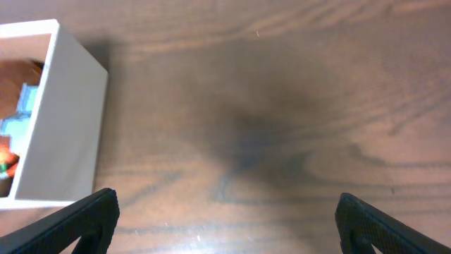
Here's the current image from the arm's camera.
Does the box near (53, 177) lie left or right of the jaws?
Left
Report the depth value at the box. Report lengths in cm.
21.9 cm
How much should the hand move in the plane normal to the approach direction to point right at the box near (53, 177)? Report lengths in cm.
Left: 16.5 cm / down: 6.5 cm
